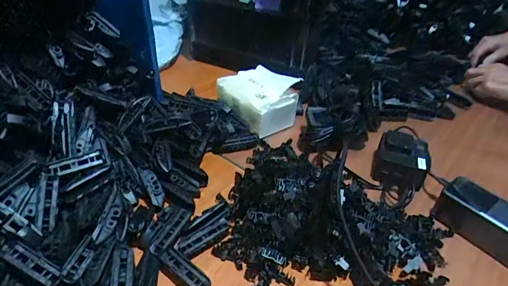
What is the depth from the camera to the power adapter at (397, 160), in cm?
55.0
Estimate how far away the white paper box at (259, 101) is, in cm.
65.0
